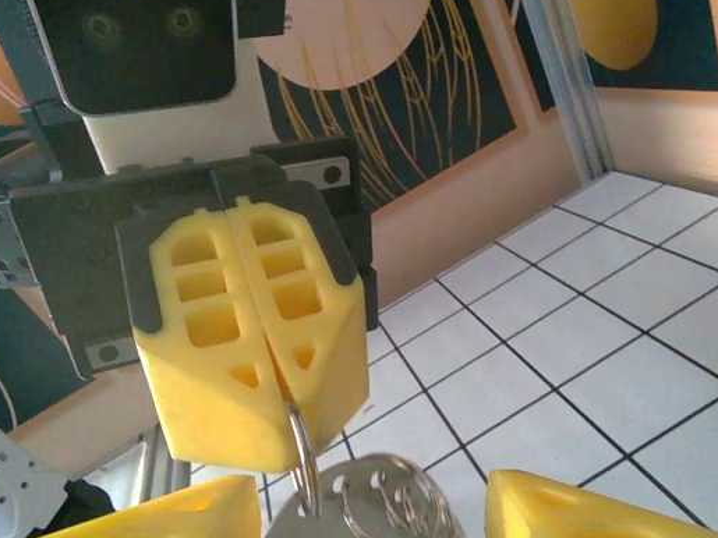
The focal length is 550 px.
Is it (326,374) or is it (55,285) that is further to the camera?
(55,285)

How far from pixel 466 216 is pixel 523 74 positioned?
0.212 meters

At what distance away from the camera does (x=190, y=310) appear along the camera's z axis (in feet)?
0.386

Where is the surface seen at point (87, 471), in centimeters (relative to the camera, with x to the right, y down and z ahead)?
(-39.9, 29.8, 78.9)

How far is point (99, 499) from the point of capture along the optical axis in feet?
1.632

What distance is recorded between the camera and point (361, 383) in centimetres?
12.8

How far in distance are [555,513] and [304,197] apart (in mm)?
100

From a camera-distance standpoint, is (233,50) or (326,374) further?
(233,50)

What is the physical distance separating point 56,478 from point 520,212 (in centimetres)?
69.1

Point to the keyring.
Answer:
[301, 449]

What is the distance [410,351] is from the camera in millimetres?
663

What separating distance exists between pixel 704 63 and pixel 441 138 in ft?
1.051

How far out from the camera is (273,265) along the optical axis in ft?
0.429

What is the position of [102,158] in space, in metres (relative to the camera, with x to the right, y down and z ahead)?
(-0.072, -0.031, 0.156)

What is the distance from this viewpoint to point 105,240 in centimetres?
15.2

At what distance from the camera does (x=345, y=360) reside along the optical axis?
0.118 m

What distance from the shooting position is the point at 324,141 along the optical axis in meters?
0.180

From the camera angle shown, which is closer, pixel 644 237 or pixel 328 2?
pixel 644 237
